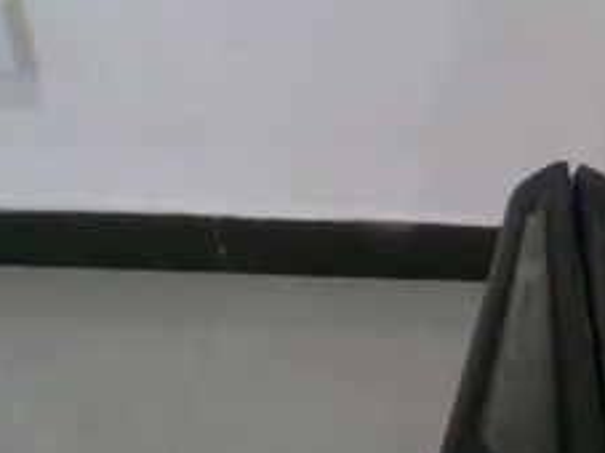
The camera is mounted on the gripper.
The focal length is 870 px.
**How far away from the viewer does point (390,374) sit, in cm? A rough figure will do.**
77 cm

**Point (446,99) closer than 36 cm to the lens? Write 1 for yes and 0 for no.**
0

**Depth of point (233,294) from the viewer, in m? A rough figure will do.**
0.84 m

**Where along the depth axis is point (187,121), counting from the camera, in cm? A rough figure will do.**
78 cm

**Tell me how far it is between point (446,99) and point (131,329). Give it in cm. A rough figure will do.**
35 cm

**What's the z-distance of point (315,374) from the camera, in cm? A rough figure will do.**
77 cm

